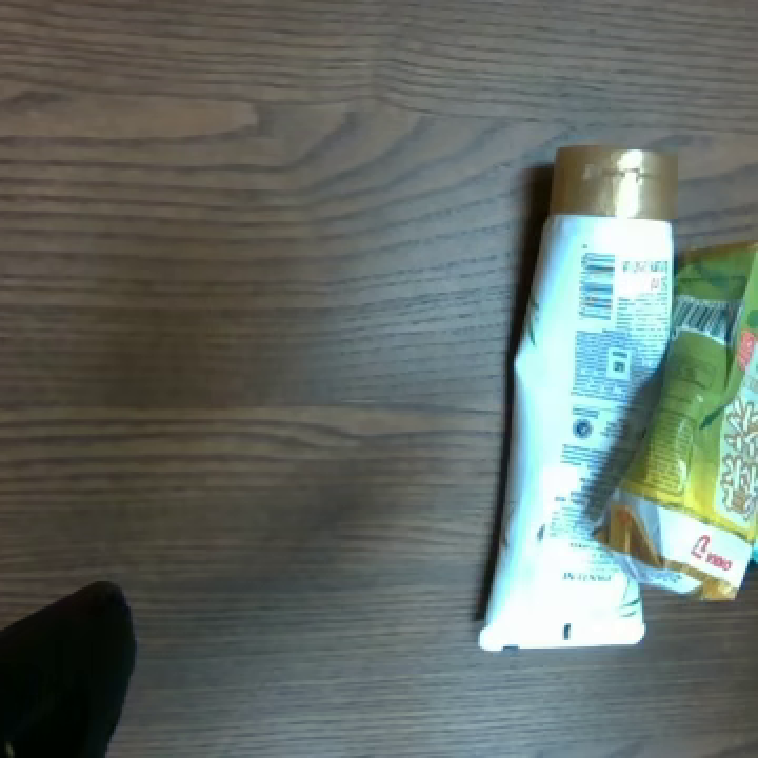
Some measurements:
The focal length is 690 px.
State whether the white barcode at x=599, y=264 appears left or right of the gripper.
right

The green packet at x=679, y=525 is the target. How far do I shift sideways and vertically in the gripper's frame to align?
2.8 inches to the right and 3.1 inches down

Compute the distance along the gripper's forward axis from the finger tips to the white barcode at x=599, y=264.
7.1 inches

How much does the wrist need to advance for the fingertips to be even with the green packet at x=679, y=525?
4.8 inches

